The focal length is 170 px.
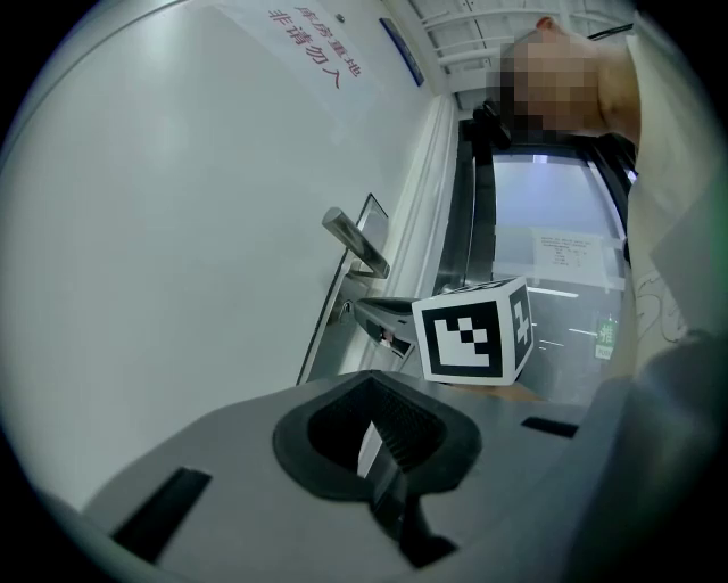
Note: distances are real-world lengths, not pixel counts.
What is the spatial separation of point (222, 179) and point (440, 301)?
0.220 meters

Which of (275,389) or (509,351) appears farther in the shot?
(275,389)

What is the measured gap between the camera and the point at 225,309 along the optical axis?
0.474 feet

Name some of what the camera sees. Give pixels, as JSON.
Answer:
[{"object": "notice", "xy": [306, 47]}]

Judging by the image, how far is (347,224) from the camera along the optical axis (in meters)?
0.166

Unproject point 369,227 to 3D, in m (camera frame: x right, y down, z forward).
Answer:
(0.006, -0.110, 0.288)

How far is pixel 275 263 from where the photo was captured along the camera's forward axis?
18.1 cm

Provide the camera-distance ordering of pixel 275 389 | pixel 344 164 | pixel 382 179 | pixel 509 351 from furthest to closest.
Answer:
pixel 382 179, pixel 344 164, pixel 275 389, pixel 509 351

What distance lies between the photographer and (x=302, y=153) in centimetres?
17.5

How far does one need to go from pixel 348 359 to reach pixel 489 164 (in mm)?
1244

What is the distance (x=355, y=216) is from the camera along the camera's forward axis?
267mm

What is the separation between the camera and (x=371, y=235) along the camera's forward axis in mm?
295

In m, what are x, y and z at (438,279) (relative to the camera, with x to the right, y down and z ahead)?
(0.261, -0.039, 0.586)

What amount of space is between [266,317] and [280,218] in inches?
4.52

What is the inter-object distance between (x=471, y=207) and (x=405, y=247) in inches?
23.08

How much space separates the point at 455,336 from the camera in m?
0.106

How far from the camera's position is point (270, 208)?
0.164 metres

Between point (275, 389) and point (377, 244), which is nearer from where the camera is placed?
point (275, 389)
